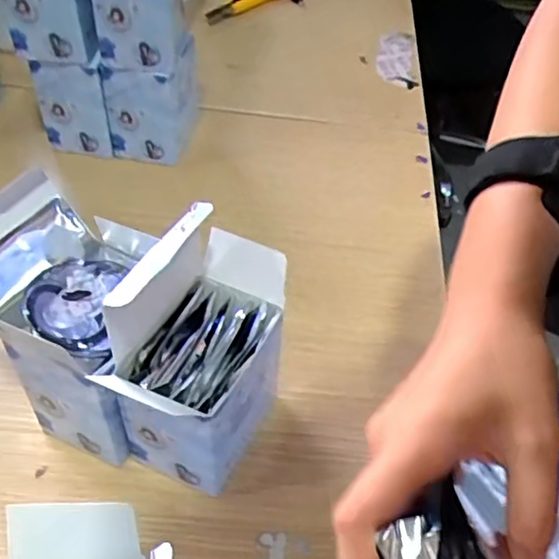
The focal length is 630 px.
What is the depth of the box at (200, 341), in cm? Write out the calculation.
Endpoints: (268, 246), (139, 462)
Physical size ≈ 16.2 cm
Size in the image = sqrt((268 - 139)^2 + (462 - 246)^2) = 252 px
Depth = focal length * physical size / size in the image = 630 * 16.2 / 252 = 40.5 cm
